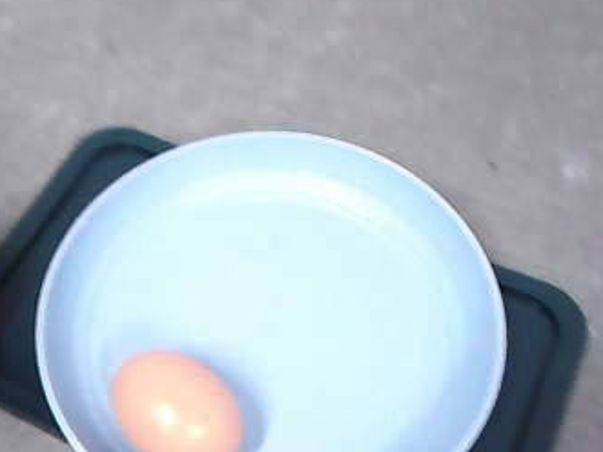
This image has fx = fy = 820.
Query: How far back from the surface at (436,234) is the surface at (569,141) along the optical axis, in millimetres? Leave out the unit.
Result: 73
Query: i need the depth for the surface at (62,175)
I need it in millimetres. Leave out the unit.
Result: 416
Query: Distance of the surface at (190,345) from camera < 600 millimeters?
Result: yep
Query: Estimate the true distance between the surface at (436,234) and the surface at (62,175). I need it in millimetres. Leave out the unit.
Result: 188
